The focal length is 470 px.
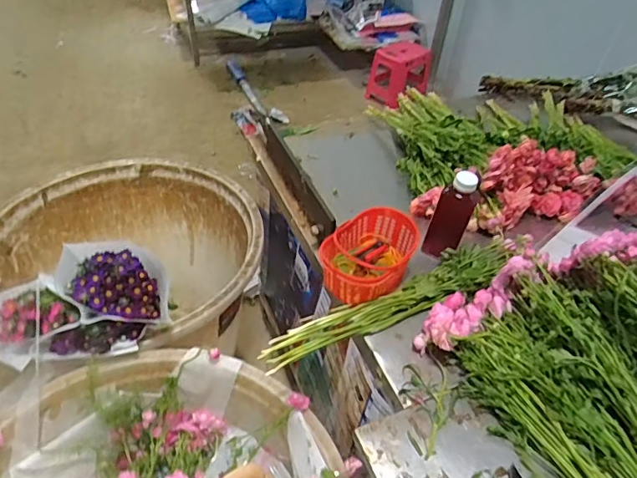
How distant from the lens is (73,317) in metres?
0.938

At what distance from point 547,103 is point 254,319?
1.247 metres

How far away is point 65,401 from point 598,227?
1.248m

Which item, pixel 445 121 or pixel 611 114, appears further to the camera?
pixel 611 114

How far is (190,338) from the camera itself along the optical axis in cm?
117.6

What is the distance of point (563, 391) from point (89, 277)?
891 mm

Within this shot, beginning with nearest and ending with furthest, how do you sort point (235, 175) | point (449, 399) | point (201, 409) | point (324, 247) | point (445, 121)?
point (449, 399) < point (324, 247) < point (201, 409) < point (445, 121) < point (235, 175)

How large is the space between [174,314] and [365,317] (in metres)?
1.138

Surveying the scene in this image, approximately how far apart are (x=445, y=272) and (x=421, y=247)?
0.117 meters

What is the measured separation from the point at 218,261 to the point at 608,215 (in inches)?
46.98

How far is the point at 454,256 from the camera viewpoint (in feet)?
3.131

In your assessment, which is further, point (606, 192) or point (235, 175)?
point (235, 175)

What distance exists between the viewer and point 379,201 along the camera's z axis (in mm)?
1105

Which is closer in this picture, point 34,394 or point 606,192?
point 34,394

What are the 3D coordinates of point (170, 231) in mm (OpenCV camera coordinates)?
(-530, -25, 1682)

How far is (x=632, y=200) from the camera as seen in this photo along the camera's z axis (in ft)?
3.877

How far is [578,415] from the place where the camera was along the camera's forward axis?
698mm

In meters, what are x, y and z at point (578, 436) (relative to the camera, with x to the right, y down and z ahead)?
(0.377, 0.287, 0.684)

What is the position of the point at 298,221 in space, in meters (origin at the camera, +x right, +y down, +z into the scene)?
(-0.045, -0.040, 1.043)

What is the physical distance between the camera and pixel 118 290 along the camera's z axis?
983 mm

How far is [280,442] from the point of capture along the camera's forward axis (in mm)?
1012

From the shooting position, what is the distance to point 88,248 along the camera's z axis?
3.179 feet

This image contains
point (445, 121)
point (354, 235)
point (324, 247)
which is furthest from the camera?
point (445, 121)
